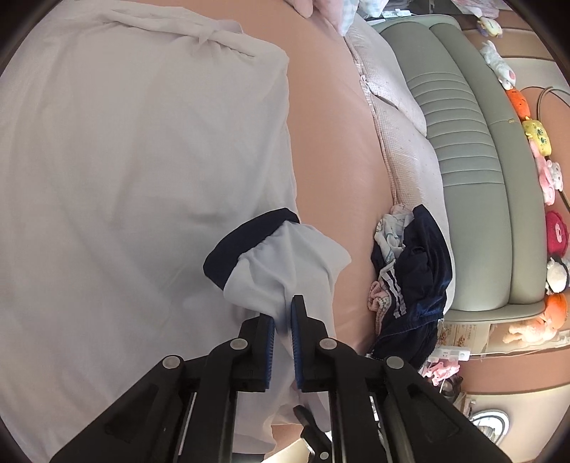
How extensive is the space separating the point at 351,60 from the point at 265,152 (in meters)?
0.556

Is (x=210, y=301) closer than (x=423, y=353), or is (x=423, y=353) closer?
(x=210, y=301)

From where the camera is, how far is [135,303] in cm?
11.2

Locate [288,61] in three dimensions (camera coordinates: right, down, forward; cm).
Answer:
(0.8, -24.4, 21.9)

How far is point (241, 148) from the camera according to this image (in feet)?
0.563

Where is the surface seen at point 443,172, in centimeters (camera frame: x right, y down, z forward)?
(61.7, -27.1, 64.0)

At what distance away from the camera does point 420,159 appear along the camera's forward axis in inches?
20.84

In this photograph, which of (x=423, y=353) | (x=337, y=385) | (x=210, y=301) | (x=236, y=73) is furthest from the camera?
(x=423, y=353)

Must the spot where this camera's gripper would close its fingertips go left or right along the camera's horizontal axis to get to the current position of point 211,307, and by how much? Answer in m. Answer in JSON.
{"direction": "left", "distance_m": 0.050}

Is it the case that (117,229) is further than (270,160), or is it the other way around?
(270,160)

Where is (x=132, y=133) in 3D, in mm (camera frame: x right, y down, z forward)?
(-104, -76, 113)

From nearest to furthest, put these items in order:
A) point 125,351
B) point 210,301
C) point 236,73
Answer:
point 125,351, point 210,301, point 236,73

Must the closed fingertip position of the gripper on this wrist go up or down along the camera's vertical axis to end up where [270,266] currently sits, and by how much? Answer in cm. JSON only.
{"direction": "up", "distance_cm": 2.2}

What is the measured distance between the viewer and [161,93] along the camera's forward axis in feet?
0.406

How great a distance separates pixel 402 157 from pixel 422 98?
542 mm

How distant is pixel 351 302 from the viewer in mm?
287

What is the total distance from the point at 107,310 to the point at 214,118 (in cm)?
16.6

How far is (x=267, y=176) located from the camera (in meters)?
0.187

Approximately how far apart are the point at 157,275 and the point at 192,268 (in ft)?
0.084

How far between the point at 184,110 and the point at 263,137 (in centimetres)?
7.6

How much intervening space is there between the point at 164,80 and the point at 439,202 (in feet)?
2.552

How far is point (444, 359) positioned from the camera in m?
0.580

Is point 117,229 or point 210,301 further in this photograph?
point 210,301

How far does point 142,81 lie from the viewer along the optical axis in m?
0.111

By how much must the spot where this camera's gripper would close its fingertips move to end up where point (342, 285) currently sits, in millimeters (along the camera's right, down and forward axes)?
(77, 20, 140)

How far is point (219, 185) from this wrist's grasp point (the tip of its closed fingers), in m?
0.096

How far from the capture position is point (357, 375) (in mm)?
64
